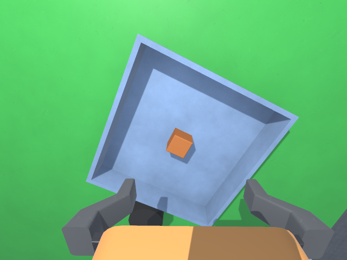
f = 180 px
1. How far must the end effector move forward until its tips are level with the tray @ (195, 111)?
10.7 centimeters
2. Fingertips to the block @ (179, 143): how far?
8.2 centimeters
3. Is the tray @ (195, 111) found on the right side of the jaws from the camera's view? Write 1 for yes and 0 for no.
1
